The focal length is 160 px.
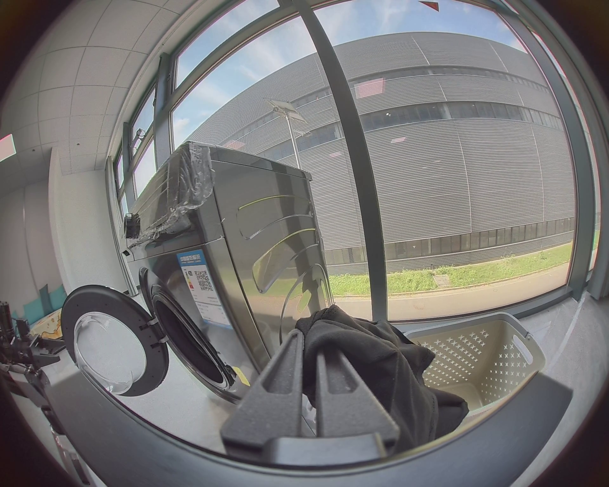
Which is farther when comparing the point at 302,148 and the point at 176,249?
the point at 302,148

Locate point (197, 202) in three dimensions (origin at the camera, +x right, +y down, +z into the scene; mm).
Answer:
(-118, -44, 158)

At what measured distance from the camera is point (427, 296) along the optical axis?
2.168ft

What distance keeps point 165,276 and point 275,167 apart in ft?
0.972

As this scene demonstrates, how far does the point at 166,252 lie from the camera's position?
20.2 cm

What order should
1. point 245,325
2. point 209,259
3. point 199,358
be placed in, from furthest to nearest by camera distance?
point 199,358 > point 245,325 > point 209,259

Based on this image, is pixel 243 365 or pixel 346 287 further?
pixel 346 287

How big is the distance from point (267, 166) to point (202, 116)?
127.3 centimetres

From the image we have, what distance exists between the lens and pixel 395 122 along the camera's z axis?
52.0 cm

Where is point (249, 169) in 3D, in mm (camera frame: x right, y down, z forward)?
(-89, -119, 244)

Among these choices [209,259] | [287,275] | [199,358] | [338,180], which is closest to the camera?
[209,259]

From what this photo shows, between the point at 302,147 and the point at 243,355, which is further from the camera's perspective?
the point at 302,147

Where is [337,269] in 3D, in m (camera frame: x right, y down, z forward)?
(0.158, 0.129, 0.795)

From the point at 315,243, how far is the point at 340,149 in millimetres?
456

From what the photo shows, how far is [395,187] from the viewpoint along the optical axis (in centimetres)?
59.7

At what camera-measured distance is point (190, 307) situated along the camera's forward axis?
219 millimetres

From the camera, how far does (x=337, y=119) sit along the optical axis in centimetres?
61.7

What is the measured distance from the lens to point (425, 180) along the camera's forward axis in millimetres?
543

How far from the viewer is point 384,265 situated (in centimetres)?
60.3

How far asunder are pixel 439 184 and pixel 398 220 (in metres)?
0.228

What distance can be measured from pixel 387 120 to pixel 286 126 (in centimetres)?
46.9

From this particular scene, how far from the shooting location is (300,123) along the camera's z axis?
26.75 inches

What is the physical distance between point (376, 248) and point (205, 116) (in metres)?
1.446
